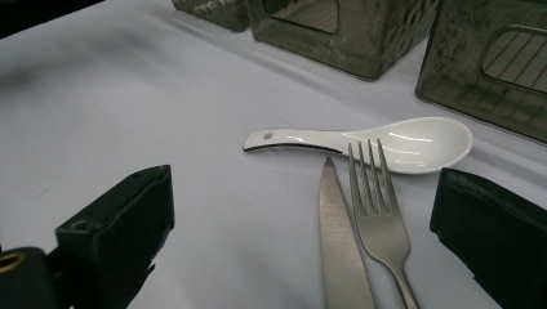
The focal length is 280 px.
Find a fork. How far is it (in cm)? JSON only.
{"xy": [378, 219], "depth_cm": 14.6}
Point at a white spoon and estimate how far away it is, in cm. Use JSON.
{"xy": [426, 143], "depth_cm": 16.4}
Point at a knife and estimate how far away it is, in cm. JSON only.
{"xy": [346, 289], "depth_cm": 12.7}
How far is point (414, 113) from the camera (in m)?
0.193
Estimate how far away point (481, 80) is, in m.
0.165
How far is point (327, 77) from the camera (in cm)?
23.5
